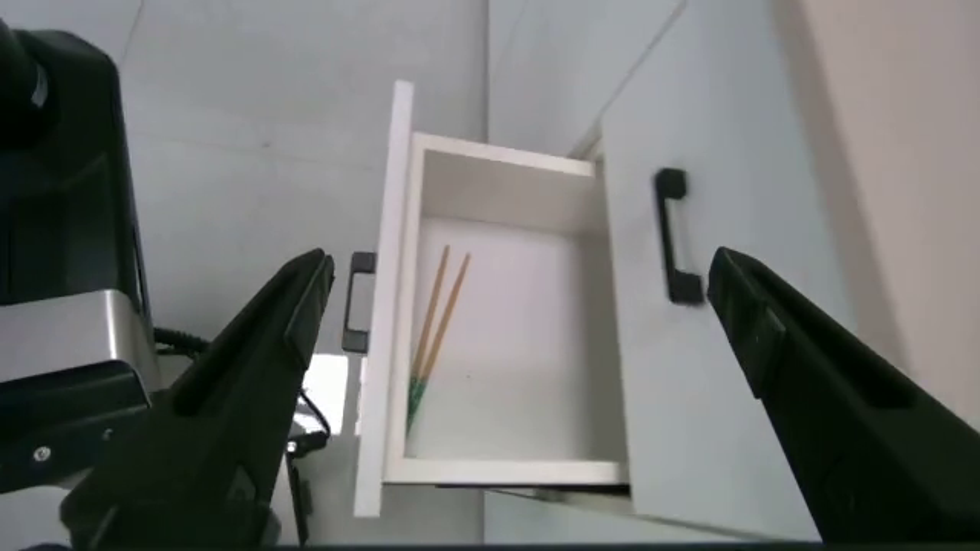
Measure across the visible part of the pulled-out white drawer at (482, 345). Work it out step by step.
Actual size ~ 32.2 cm
Opposite edges: (469, 143), (491, 485)
Apparent size = sqrt((491 - 469)**2 + (485 - 143)**2) = 343 px
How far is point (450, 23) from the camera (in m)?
1.109
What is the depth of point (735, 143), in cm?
31.8
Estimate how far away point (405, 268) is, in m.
0.410
